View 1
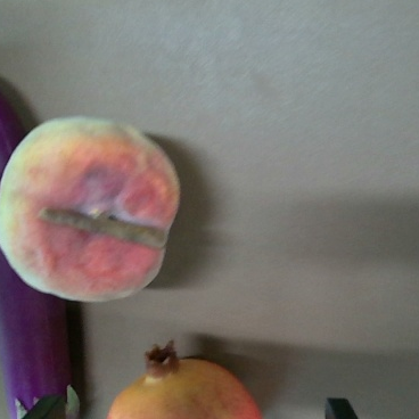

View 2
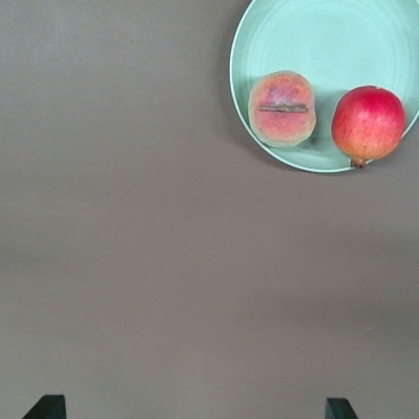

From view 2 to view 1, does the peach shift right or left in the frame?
Left.
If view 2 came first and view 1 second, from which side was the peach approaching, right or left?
Right.
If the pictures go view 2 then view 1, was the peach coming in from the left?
No.
